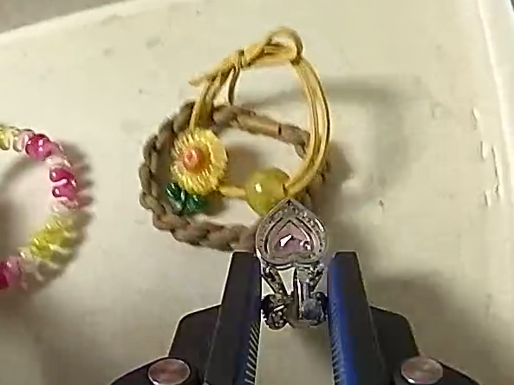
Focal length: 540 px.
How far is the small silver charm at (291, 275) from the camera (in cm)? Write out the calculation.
True size ≈ 3.2 cm
Edges: (291, 199), (291, 324)
Size in pixels = 324 − 199 = 125 px
Distance = focal length × true size / size in pixels = 540 × 3.2 / 125 = 13.8 cm
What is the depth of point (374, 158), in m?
0.154
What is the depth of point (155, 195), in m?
0.161
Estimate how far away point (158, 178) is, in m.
0.163
